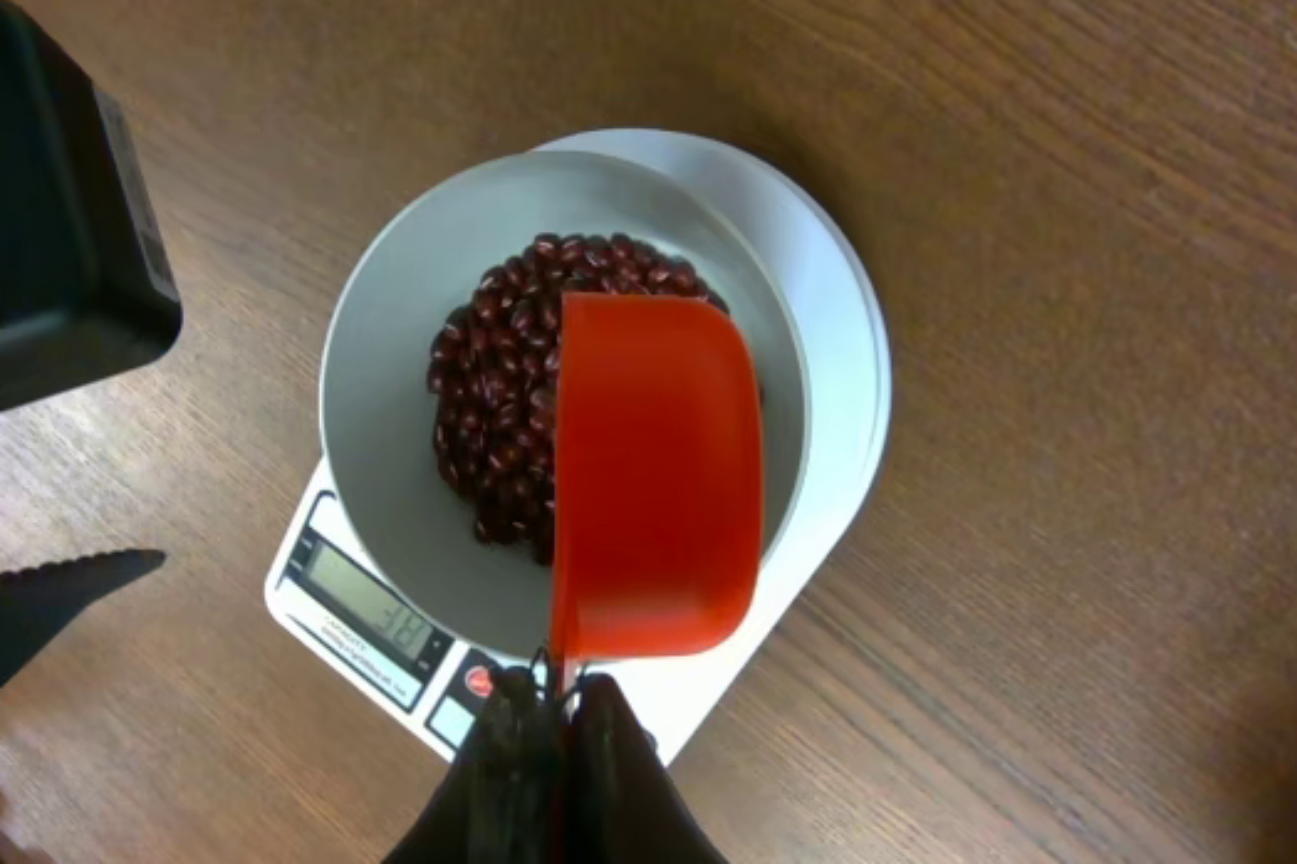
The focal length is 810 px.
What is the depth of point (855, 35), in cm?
23.8
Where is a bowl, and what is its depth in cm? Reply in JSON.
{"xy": [481, 590], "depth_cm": 21.3}
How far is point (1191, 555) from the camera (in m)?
0.224
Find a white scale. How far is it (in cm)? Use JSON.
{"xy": [409, 664], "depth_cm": 28.1}
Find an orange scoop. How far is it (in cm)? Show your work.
Location: (657, 407)
Opposite edges: (656, 653), (660, 297)
Size in pixels = √((660 − 656)² + (653 − 297)²) = 356 px
Real size ≈ 4.8 cm
Depth = focal length × real size ÷ size in pixels = 810 × 4.8 ÷ 356 = 10.9 cm
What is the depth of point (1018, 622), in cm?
23.8
